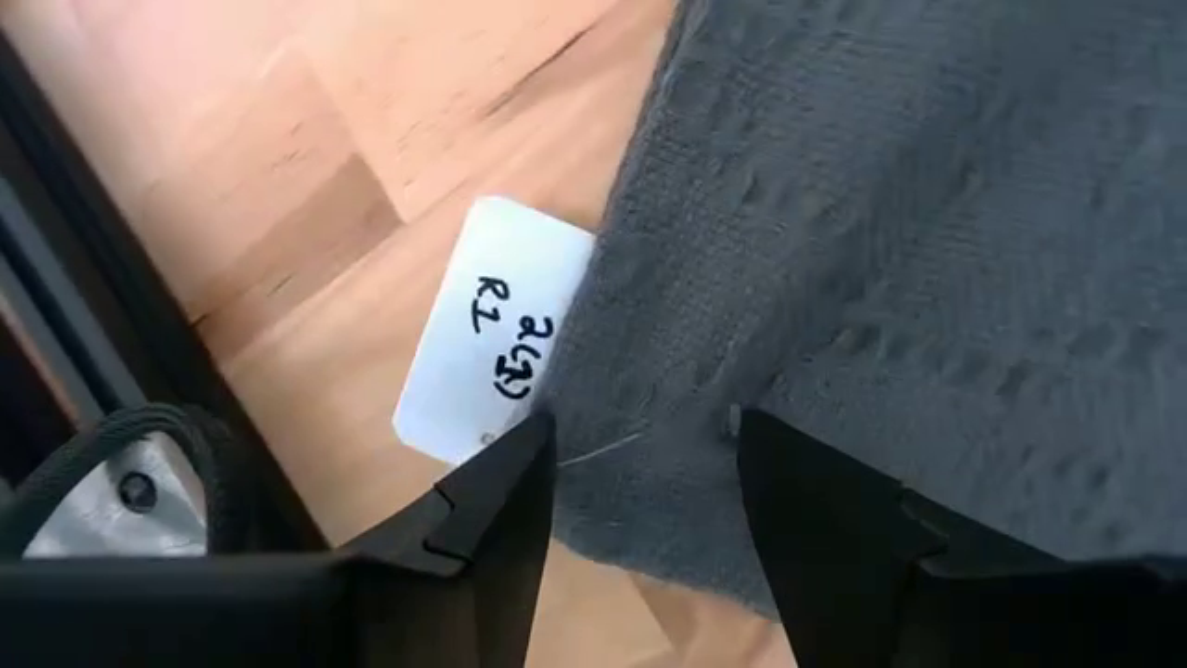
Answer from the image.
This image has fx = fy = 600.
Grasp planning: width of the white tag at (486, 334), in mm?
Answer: It's about 27 mm across.
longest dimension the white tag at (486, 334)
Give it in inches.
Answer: 2.3 in end to end.
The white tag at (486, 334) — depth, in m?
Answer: Roughly 0.125 m.
